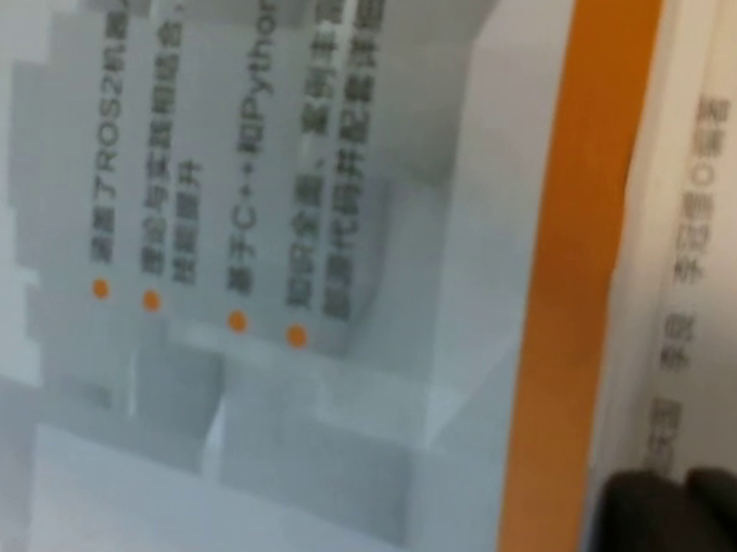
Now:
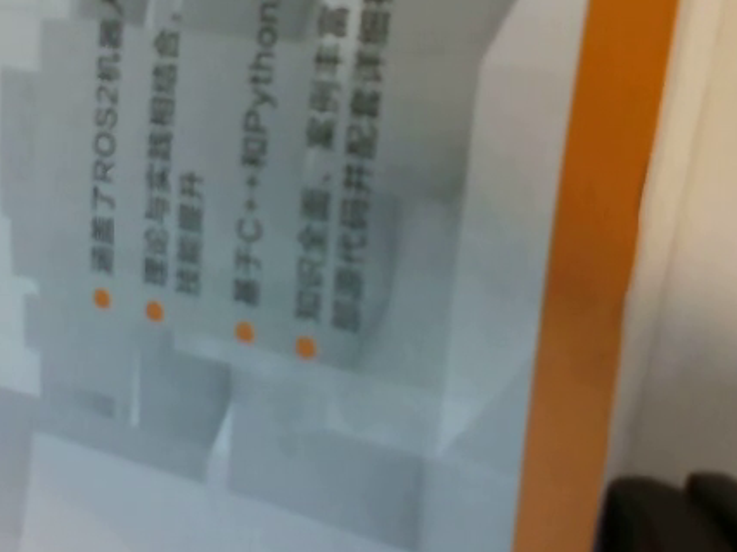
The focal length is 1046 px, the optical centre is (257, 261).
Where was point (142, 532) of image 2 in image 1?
[161, 515]
